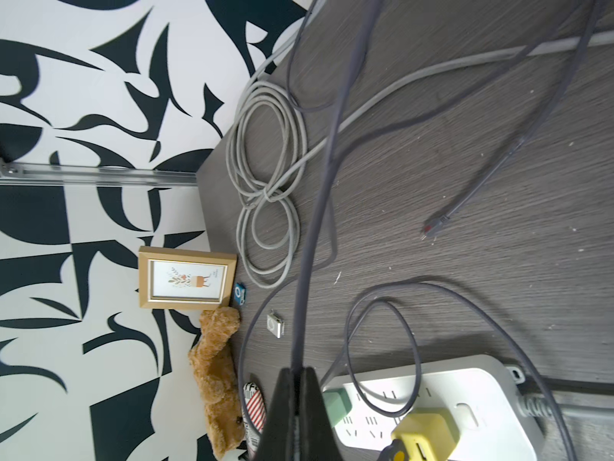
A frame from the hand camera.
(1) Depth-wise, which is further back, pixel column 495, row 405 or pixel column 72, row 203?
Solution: Probably pixel column 72, row 203.
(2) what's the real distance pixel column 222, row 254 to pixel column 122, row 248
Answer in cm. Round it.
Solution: The distance is about 27 cm.
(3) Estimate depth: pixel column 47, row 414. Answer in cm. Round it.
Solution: The depth is 48 cm.
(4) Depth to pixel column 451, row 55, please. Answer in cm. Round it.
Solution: It's 24 cm away.
